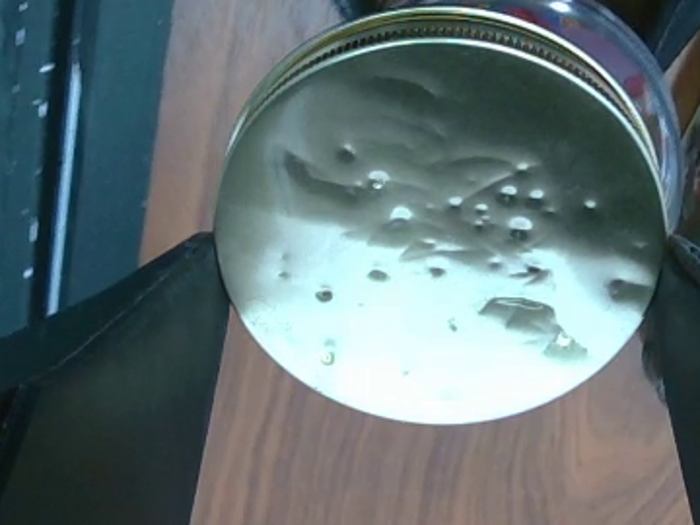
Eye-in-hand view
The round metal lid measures 81 millimetres across.
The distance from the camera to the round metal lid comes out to 138 millimetres.
